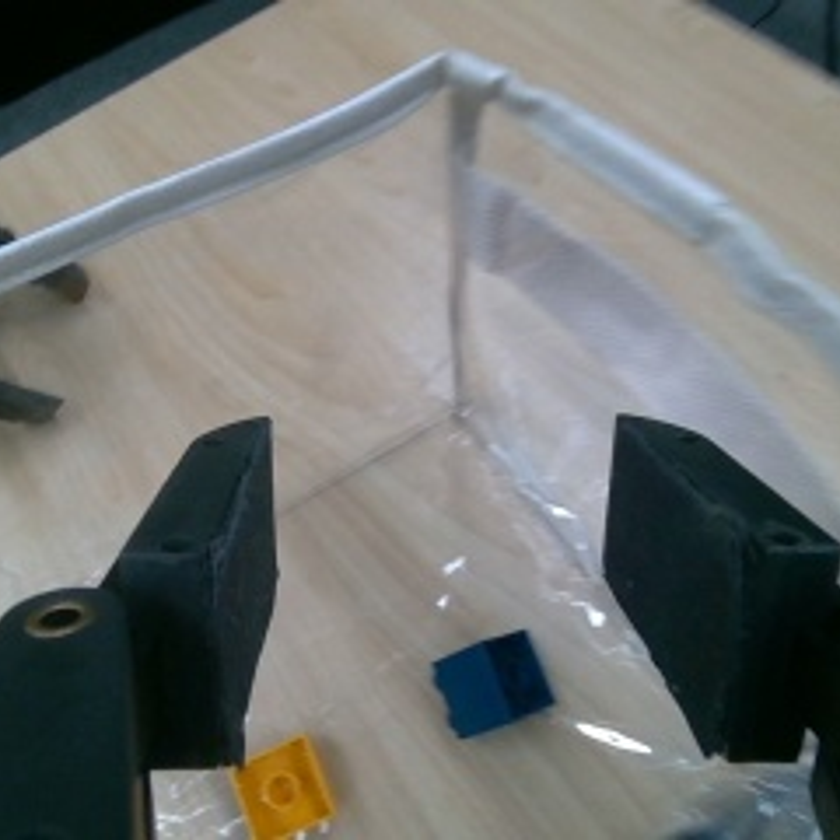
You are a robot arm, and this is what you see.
Query: Horizontal direction for moving the blue brick at (495, 680) to the yellow brick at (285, 782)? (left/right)
Result: left
Query: Is the 90 mm opening of the gripper too small for the blue brick at (495, 680)?
Result: no
